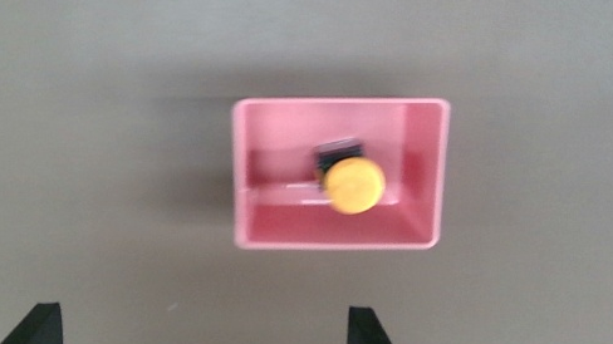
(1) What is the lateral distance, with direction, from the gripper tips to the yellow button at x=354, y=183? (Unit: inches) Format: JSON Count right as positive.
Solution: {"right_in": 3.5}
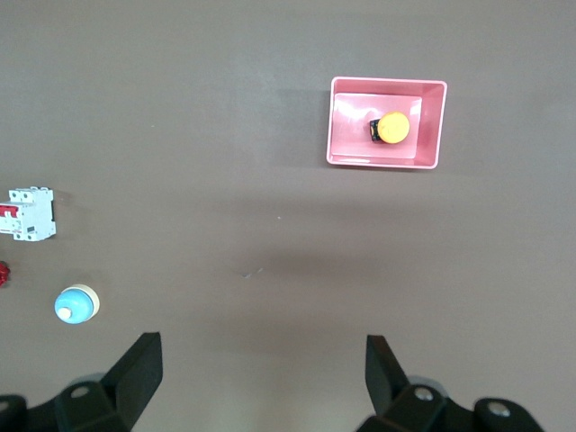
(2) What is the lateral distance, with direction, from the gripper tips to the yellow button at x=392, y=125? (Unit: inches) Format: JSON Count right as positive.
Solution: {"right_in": 5.6}
